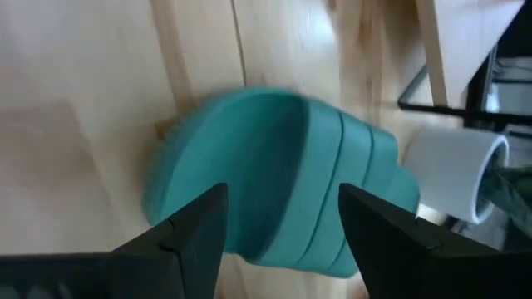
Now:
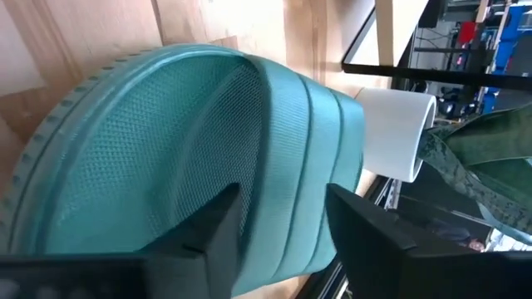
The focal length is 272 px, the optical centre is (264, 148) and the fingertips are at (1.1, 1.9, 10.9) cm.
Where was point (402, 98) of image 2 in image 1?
[464, 136]
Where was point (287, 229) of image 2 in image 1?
[313, 226]
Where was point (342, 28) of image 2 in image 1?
[398, 71]
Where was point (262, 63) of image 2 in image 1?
[307, 100]
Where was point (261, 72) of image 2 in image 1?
[305, 107]
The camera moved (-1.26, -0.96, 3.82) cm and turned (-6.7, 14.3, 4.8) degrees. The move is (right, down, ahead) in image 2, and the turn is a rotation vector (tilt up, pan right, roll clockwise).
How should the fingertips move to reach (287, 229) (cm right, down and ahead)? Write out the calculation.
Same point in image 1: (313, 226)
Lens distortion: small
Corrected for the turn = (313, 226) rotated by (6.7, -14.3, -4.8) degrees = (249, 190)
Shift in y = 190 - 229 = -39 px
Pixels from centre = 190 - 148 = 42 px
Depth = (focal length * move down - pixels from centre * move ahead) / shift = (272 * (-0.96) - 42 * 3.82) / (-39) = (-261.12 - 160.44) / (-39) = -421.56 / (-39) = 10.8 cm
Right of the camera = (x - centre x) * depth / focal length = (287 - 264) * 10.8 / 272 = 0.9 cm
Down from the camera = (y - centre y) * depth / focal length = (229 - 148) * 10.8 / 272 = 3.2 cm
Offset = (right, down, depth) - fingertips = (0.9, 3.2, 10.8) - (1.1, 1.9, 10.9) = (-0.2, 1.3, -0.1) cm
Would the fingertips close on that exact spot? maybe
